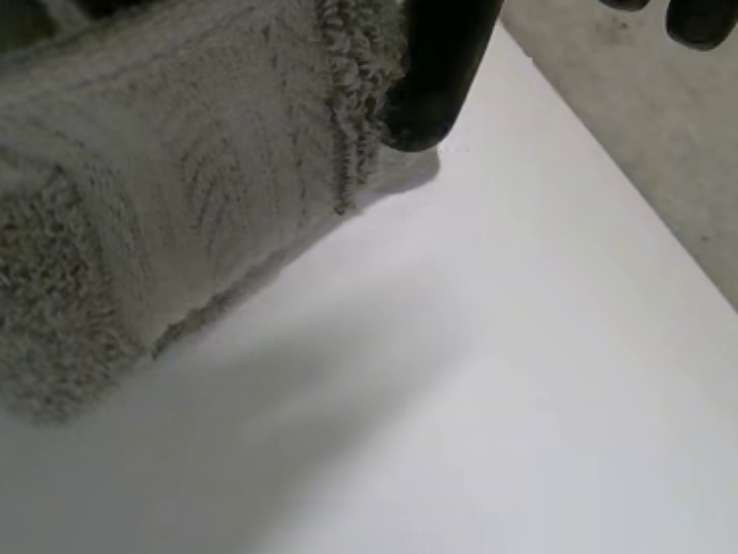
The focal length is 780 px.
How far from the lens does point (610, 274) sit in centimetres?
54.7

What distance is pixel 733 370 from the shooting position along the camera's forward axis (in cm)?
58.3

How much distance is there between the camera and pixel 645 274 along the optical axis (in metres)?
0.581

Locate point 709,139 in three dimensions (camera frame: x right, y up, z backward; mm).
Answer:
(281, 113, -625)

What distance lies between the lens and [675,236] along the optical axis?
66.0cm

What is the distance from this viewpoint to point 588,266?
21.07 inches

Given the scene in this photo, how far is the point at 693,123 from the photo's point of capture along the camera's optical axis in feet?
2.058

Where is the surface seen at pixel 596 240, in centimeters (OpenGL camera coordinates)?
(16.5, 2.7, -56.0)

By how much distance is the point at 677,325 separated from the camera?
569 mm

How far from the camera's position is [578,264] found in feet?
1.730

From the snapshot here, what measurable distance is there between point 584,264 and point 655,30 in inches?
9.14

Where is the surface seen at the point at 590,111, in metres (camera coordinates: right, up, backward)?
(0.195, 0.145, -0.670)

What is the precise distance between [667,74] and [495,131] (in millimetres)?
186

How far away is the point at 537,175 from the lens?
1.825ft
